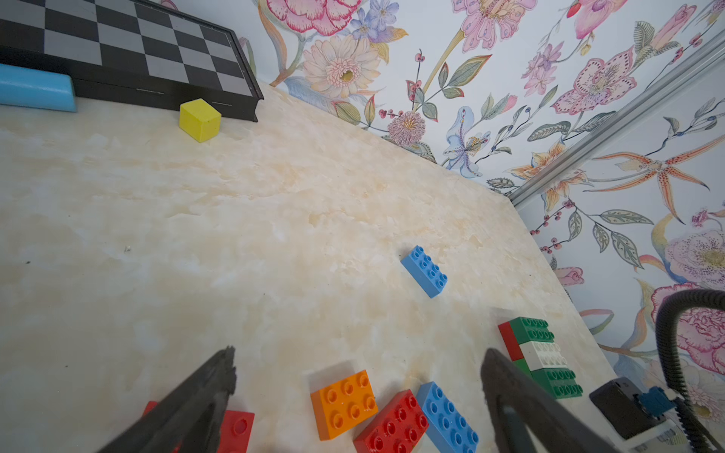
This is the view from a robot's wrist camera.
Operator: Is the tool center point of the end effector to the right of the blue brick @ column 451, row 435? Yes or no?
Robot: no
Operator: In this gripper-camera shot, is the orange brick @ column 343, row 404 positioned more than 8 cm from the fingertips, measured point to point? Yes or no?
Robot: yes
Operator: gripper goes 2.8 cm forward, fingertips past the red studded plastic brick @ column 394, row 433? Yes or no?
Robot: no
